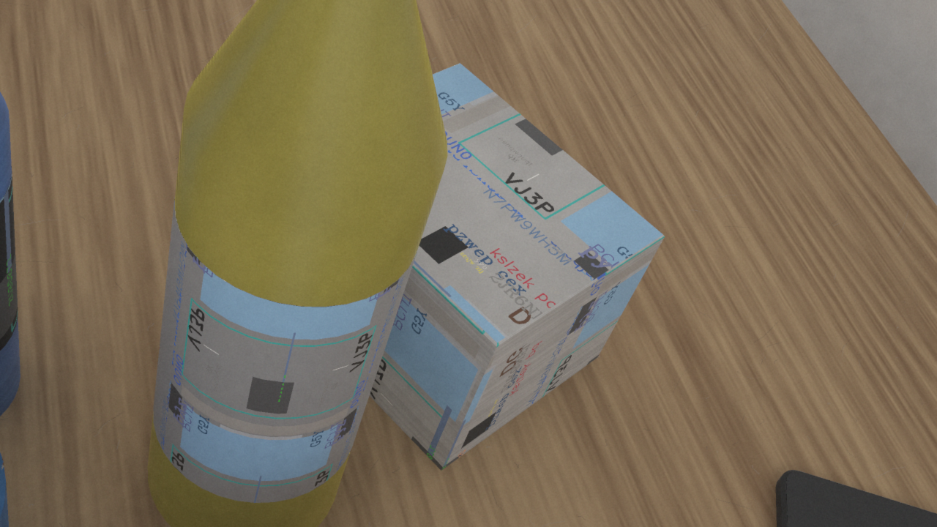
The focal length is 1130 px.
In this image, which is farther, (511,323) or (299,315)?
(511,323)

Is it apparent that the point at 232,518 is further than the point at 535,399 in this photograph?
No

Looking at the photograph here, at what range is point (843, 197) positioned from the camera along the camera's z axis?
2.252ft

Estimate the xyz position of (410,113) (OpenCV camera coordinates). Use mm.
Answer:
(-15, -40, 299)

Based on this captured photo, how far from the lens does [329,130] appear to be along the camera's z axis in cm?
28.9

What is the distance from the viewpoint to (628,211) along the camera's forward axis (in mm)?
488

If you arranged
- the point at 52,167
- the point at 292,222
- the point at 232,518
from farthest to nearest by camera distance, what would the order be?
the point at 52,167 → the point at 232,518 → the point at 292,222

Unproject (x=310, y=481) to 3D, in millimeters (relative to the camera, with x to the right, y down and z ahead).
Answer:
(-57, 78, 404)

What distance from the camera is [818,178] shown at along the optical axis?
27.29 inches

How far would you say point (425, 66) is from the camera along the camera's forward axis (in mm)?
303

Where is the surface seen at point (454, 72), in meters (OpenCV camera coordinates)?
(-0.006, -0.089, 0.523)

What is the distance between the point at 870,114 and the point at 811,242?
270 millimetres

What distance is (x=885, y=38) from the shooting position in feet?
2.797

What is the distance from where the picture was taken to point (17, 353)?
43.7cm

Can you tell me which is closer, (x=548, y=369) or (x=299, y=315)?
(x=299, y=315)

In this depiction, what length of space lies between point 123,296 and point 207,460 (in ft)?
0.451

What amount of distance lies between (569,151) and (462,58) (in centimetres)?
9.2

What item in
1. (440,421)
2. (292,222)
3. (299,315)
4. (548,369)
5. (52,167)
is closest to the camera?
(292,222)

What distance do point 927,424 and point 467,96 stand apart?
0.289 m

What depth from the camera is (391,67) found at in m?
0.288

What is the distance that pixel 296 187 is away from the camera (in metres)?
0.294

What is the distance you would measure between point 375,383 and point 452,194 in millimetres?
90

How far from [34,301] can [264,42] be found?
0.249 metres
